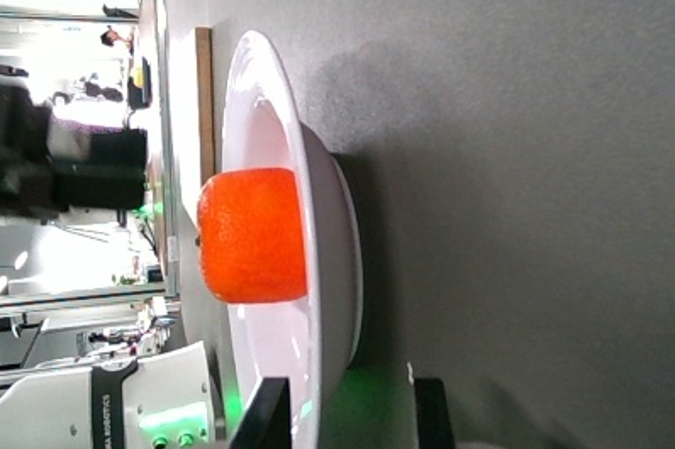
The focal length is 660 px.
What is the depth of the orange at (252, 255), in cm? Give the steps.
True size ≈ 5.9 cm
Opposite edges: (245, 169), (256, 303)
Size in pixels = √((256 - 245)² + (303 - 169)²) = 134 px
Depth = focal length · true size / size in pixels = 660 · 5.9 / 134 = 29.1 cm
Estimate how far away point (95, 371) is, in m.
0.80
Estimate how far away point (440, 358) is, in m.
0.20
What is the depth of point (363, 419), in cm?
27.7
